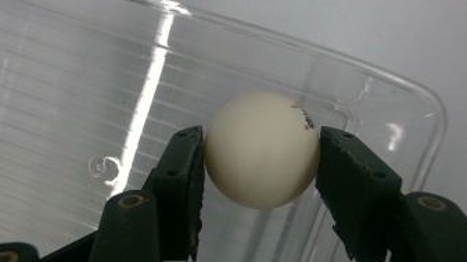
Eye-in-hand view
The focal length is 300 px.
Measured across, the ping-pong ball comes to 1.3 inches.
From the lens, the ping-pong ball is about 3.1 inches away.
